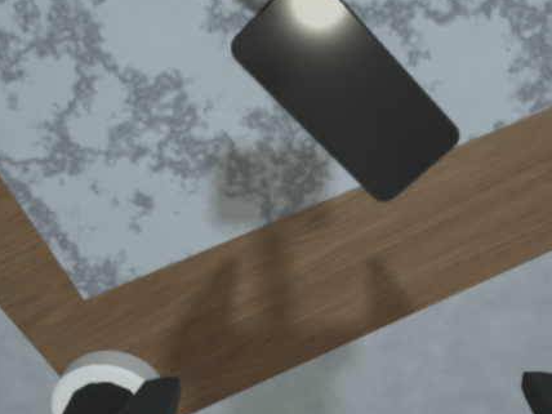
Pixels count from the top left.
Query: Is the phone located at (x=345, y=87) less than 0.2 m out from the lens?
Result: No.
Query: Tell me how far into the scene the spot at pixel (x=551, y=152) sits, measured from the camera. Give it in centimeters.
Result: 41.3 cm.
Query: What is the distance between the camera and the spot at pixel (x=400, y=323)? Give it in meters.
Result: 1.238 m.
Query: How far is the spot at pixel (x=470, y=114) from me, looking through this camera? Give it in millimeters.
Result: 404 mm.
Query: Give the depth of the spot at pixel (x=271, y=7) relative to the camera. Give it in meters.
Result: 0.376 m.
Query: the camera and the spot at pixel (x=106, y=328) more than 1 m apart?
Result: No.
